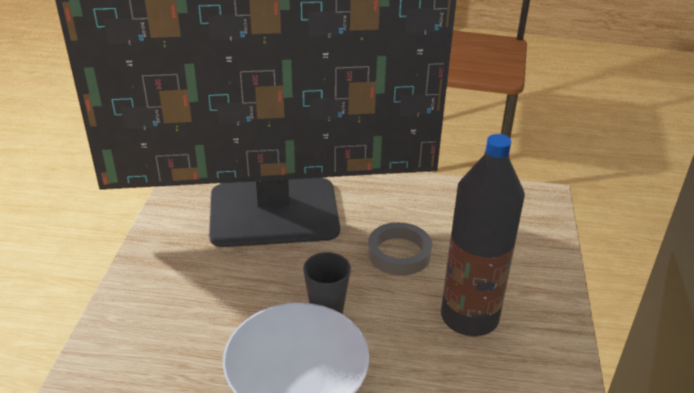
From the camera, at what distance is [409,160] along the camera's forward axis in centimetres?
126.4

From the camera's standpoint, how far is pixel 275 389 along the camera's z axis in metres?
1.00

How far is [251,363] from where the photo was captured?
3.365 ft

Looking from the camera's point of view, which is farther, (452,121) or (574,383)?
(452,121)

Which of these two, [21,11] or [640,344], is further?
[21,11]

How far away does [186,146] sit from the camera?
119.7cm

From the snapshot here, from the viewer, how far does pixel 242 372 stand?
1.01 metres

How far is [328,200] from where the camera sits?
1.32m

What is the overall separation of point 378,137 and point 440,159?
6.116 feet

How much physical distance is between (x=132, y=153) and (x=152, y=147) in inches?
1.36

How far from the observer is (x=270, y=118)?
3.880 feet

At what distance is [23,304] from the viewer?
2.38 m

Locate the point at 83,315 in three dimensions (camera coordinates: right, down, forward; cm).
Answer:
(-38.9, 17.6, 110.7)

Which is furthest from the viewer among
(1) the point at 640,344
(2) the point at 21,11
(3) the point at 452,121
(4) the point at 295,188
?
(2) the point at 21,11

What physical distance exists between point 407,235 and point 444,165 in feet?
5.95

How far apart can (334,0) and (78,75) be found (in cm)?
39.2

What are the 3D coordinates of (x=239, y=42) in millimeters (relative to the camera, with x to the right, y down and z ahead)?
(-158, -226, 1098)
